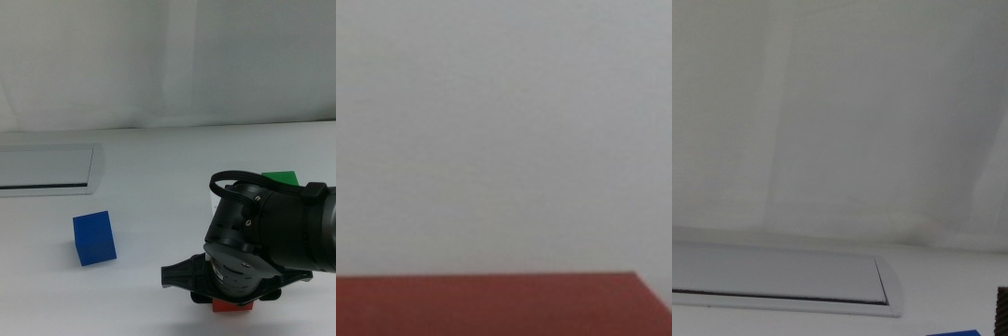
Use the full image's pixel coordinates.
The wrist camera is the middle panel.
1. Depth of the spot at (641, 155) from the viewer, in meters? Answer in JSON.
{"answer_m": 0.128}
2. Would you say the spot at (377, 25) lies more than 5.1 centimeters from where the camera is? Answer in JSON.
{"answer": true}
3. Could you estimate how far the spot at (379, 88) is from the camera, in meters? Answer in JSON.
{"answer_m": 0.123}
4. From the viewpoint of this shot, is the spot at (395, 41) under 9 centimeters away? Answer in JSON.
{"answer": false}
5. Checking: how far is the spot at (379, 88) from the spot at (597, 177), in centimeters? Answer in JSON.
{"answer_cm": 2.9}
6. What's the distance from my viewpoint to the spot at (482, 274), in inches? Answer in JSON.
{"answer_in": 4.9}
